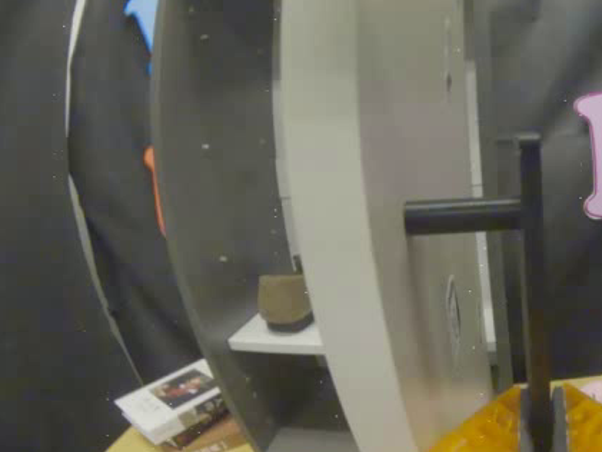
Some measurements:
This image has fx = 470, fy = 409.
The depth of point 185,228 is 58.7 cm.
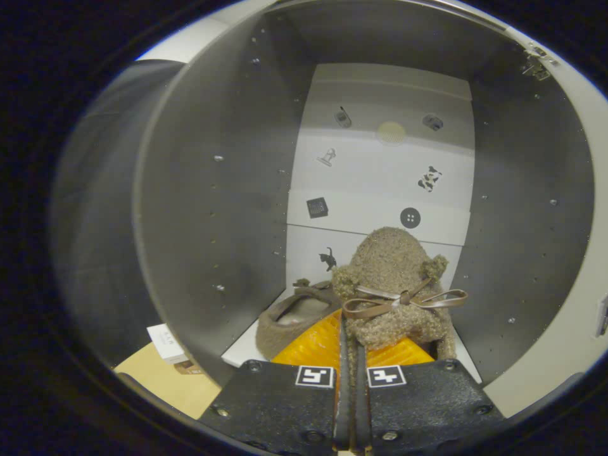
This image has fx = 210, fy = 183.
The depth of point 254,328 is 29.2 cm.
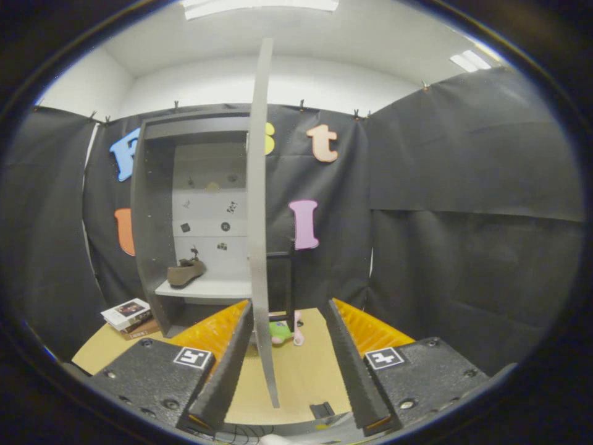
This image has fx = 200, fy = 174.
The depth of the tan floor @ 300,371 is 51.5 cm.
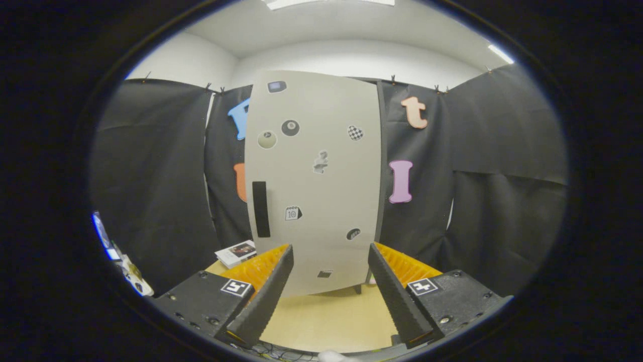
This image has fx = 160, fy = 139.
The depth of the shoe cabinet door @ 314,181 is 40.0 cm.
